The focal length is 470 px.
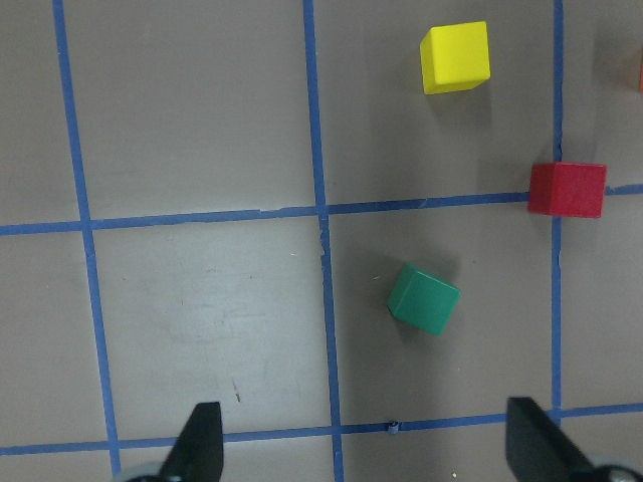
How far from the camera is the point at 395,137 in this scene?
0.461m

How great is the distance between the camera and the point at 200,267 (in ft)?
1.553

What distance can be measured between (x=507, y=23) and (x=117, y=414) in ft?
1.836

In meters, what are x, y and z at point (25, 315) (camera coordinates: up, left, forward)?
(-0.075, 0.305, 0.475)

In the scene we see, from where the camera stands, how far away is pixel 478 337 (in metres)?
0.490

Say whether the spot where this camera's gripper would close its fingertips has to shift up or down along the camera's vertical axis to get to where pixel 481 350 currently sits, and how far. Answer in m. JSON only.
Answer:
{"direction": "down", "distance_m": 0.057}

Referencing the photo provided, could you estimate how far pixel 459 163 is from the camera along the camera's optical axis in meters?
0.466

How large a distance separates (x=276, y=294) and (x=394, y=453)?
0.709ft

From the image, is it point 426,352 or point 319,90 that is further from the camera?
point 426,352

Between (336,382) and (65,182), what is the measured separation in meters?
0.340

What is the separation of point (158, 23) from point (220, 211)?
18.6 centimetres

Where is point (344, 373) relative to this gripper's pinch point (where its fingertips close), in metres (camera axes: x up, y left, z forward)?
(-0.080, -0.009, 0.331)

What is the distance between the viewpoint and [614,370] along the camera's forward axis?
1.636 feet

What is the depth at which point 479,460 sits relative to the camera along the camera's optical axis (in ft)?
1.667

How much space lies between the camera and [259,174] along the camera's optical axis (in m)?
0.462

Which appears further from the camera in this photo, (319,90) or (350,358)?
(350,358)

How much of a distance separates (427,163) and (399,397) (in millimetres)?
247

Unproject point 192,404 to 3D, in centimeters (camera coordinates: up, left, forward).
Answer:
(-17.0, 13.9, 49.2)

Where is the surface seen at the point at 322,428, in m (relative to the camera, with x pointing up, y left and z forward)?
(-0.198, 0.002, 0.498)

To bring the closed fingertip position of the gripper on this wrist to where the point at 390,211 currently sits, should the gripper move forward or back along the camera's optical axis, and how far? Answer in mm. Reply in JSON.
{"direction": "forward", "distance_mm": 310}

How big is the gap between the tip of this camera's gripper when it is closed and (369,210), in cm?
32.4

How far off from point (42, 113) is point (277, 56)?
23.4 cm

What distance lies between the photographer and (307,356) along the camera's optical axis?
48.8 centimetres

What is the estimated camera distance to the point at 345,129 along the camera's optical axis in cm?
45.9
